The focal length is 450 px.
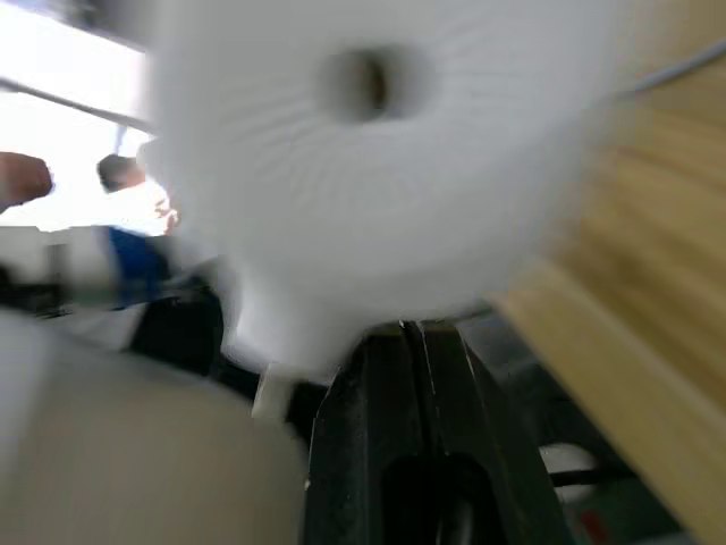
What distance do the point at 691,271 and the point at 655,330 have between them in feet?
0.126

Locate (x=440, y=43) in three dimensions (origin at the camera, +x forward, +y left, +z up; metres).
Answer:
(0.063, -0.011, 0.033)

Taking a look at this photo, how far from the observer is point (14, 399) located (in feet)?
0.724

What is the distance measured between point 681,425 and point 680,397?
0.56 inches

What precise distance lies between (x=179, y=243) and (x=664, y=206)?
13.28 inches

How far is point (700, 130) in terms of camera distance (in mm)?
254

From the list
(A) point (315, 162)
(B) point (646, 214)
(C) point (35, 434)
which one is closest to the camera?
(A) point (315, 162)

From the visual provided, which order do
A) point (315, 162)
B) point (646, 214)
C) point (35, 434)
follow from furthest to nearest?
point (646, 214) > point (35, 434) > point (315, 162)

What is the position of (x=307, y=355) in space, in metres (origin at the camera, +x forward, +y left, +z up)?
(0.076, 0.009, -0.014)

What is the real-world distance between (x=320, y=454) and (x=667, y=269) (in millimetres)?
267

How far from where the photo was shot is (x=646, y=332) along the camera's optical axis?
0.259 meters

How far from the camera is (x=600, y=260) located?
0.293m

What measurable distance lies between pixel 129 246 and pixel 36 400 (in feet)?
0.425

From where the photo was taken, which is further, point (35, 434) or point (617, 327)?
point (617, 327)

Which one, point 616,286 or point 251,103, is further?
point 616,286

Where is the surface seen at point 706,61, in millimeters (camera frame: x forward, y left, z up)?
(259, -204, 125)

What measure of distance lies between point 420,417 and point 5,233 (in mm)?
344

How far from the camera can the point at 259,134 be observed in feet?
0.213

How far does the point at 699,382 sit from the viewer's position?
0.759ft

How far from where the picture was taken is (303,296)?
0.227ft

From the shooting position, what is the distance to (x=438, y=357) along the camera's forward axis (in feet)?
0.235

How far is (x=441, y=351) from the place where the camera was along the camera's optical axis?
7.3cm

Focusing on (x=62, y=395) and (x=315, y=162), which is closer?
(x=315, y=162)
